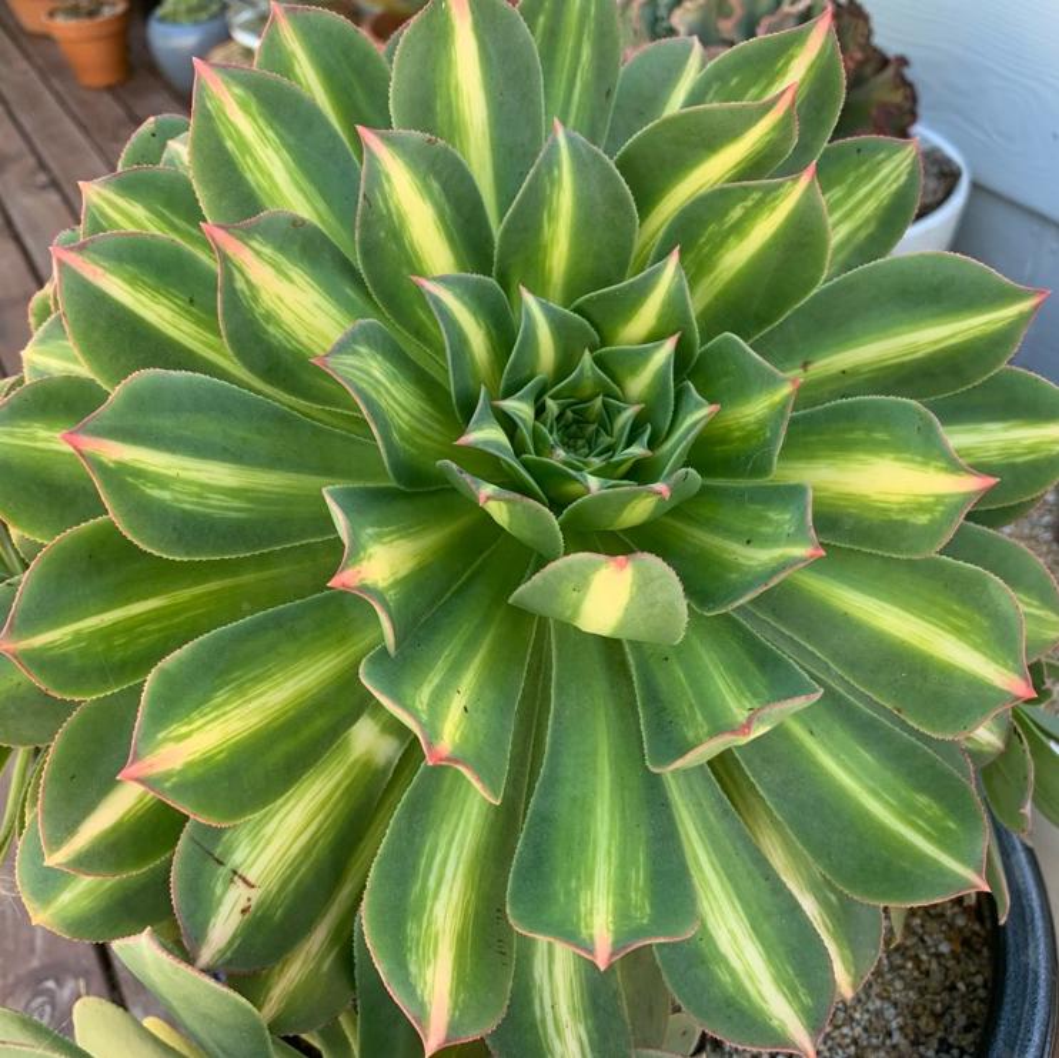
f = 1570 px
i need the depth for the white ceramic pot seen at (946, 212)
1.307 m
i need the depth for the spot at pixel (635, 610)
0.709 m
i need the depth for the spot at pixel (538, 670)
0.781 m
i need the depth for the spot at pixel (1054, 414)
0.775 m
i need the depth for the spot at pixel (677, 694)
0.738 m
